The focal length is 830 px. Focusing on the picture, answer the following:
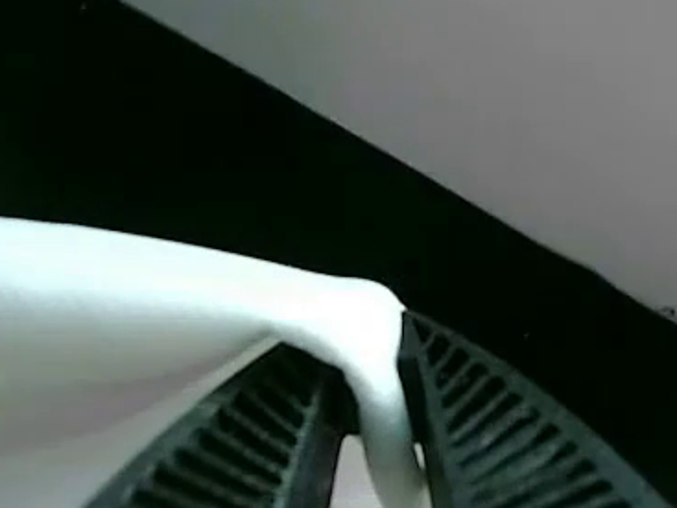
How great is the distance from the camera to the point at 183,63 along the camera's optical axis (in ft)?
1.328

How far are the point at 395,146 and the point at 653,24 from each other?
148mm

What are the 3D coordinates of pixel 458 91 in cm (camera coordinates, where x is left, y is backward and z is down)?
(-5.4, -36.9, -7.3)

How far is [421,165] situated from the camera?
41.6 cm

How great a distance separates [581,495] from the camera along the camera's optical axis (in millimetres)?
90

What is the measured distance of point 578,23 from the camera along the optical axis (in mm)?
313

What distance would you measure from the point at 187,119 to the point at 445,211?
0.432 ft

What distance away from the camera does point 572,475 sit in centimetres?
9.3

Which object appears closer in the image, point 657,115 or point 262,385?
point 262,385

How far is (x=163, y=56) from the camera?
0.403 m

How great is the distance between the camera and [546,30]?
0.323 m

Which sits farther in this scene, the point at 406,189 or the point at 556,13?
the point at 406,189

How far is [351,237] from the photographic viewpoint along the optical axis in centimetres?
39.0

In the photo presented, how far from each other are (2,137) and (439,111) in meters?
0.186

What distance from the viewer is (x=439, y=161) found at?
408mm

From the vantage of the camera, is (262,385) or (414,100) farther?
(414,100)

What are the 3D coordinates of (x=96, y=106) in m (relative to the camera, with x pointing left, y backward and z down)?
(0.106, -0.380, -0.066)

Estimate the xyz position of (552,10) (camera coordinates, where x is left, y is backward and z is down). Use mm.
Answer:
(-83, -313, -95)

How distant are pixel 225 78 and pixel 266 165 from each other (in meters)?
0.051

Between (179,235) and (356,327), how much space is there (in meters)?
0.250

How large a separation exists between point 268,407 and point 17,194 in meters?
0.272

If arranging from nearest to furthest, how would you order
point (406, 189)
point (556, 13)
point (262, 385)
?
point (262, 385)
point (556, 13)
point (406, 189)

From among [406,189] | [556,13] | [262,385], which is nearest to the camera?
[262,385]
